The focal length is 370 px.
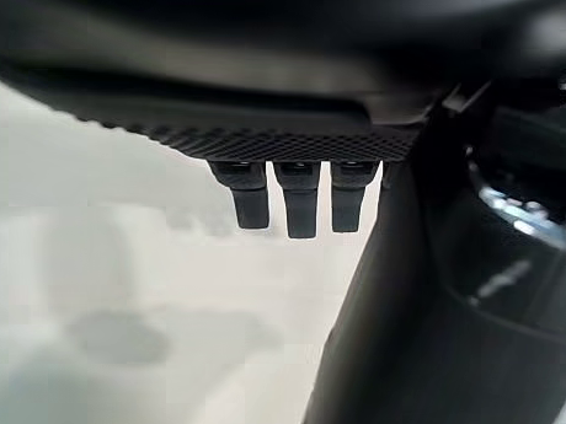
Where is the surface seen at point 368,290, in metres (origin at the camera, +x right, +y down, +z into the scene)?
(0.018, 0.017, 0.079)

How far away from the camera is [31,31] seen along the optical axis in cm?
5.6

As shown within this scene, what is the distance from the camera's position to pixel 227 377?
0.25 meters

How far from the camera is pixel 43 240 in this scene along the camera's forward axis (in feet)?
0.83

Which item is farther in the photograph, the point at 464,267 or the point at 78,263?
the point at 78,263

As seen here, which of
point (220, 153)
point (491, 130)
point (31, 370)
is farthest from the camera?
point (31, 370)

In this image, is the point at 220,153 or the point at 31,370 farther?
the point at 31,370

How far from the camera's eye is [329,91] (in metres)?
0.06

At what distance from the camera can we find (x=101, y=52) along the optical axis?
58 millimetres

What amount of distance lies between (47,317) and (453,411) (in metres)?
0.25

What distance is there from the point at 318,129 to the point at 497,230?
0.04 m

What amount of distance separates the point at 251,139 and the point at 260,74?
0.03 m

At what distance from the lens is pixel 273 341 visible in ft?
0.88

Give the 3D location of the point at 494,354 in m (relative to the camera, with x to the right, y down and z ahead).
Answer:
(0.036, 0.025, 0.061)

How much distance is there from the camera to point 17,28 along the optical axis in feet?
0.18

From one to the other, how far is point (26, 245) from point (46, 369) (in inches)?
2.92

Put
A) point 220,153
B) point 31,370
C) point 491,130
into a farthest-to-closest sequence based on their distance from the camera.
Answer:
point 31,370, point 220,153, point 491,130

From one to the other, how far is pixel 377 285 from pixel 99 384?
223mm

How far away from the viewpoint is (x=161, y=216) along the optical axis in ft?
0.82

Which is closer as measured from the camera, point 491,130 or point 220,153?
point 491,130

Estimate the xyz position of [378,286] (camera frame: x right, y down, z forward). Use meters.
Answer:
(0.020, 0.016, 0.076)

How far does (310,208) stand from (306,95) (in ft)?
0.31

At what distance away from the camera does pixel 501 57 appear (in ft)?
0.17
